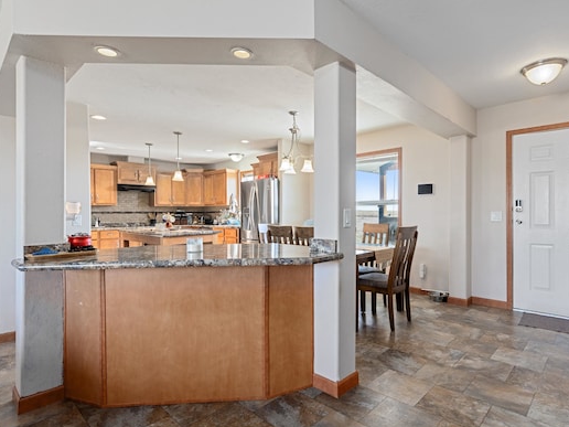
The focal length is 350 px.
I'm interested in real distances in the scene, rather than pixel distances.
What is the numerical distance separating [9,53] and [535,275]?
474 centimetres

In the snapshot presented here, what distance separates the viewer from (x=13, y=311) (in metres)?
3.31

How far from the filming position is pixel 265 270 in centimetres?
207

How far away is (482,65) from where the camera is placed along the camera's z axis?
2821 mm

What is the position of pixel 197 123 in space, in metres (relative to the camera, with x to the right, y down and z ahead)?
(-1.13, -1.20, 4.69)

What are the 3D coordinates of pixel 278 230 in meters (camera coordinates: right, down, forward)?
(-0.06, 0.19, 3.90)

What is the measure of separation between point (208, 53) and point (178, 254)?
3.96ft

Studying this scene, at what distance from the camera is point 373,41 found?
7.56 ft

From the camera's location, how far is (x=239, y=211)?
7034 millimetres

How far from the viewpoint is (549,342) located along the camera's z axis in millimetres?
2762

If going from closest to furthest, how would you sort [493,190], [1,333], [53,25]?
[53,25], [1,333], [493,190]

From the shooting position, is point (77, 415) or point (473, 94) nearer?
point (77, 415)

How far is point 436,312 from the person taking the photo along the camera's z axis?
12.0ft

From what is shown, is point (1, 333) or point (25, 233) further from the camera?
point (1, 333)

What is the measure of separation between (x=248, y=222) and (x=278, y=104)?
9.71 feet

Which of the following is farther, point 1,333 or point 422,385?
point 1,333

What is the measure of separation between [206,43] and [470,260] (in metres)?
3.69

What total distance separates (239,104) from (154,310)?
253 cm

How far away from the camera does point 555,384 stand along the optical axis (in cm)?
209

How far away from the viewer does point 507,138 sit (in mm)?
3722

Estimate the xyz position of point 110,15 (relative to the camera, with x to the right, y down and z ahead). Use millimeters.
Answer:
(-852, -977, 1793)

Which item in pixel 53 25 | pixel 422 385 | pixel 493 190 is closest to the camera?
pixel 53 25

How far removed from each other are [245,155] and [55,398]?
5.34m
